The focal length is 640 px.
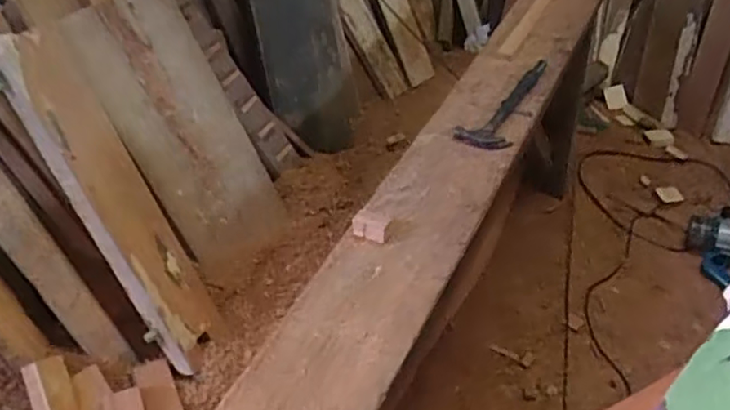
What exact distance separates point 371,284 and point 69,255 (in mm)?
641

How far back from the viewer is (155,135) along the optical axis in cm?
136.6

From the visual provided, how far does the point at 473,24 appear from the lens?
9.222ft

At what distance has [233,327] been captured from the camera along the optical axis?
55.47 inches

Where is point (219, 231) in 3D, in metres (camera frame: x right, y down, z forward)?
(-0.336, 0.061, 1.475)

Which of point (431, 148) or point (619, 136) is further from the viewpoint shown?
point (619, 136)

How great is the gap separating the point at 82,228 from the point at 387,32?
1.46 meters

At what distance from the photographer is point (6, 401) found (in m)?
1.24

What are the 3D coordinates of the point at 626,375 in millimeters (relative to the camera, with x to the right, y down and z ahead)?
(675, 439, 1651)

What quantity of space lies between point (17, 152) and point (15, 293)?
0.27m

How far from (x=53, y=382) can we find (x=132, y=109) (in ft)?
1.81

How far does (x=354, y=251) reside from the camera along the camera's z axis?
105.9 centimetres

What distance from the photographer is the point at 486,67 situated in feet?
4.73

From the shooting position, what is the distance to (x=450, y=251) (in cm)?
107.3

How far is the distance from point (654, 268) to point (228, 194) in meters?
1.28

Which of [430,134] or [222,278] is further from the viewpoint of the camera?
[222,278]

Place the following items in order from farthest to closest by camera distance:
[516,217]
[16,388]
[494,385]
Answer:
[516,217], [494,385], [16,388]

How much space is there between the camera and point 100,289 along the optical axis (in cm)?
129.3

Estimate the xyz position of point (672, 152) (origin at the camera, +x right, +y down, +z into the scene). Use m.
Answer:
(1.109, -0.190, 2.310)

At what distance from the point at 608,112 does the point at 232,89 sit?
1.46 meters

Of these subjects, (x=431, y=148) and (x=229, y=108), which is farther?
(x=229, y=108)

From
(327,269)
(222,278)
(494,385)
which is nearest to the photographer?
(327,269)

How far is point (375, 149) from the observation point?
2045mm
